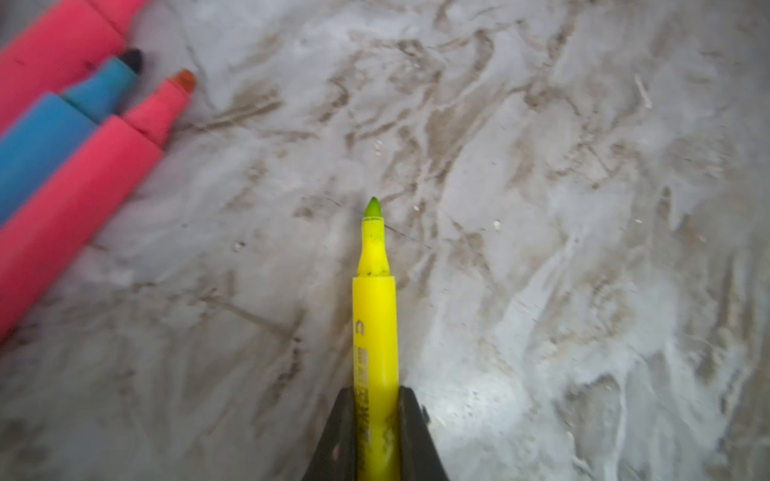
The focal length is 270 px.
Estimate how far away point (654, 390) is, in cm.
12.4
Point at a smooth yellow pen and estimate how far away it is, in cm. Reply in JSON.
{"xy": [375, 333], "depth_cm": 8.7}
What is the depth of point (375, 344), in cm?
8.6
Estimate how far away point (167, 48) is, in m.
0.099
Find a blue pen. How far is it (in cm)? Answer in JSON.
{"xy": [60, 131], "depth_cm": 7.9}
